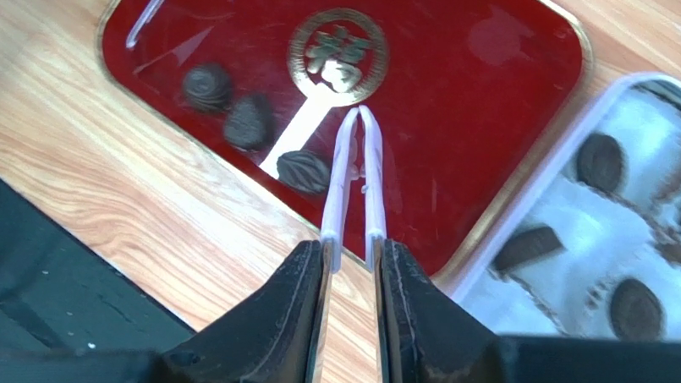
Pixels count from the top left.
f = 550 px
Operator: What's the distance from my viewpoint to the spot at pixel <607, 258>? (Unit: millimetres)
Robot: 271 millimetres
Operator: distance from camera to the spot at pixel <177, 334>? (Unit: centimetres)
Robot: 32.3 centimetres
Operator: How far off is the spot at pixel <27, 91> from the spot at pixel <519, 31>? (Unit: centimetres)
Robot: 29.4 centimetres
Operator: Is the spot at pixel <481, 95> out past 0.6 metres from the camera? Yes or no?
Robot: no
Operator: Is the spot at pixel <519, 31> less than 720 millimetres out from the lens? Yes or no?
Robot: yes
